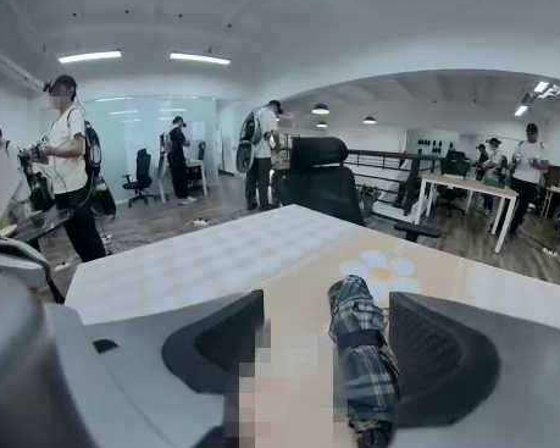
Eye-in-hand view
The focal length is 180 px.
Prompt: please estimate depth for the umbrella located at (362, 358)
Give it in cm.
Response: 16.2 centimeters

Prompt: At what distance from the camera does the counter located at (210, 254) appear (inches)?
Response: 19.4 inches

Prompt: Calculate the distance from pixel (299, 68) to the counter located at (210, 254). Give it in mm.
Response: 4488 millimeters

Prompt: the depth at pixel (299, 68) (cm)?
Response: 327.1 centimeters

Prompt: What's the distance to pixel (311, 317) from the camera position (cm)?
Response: 29.4 centimeters

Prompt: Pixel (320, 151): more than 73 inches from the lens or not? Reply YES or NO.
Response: NO

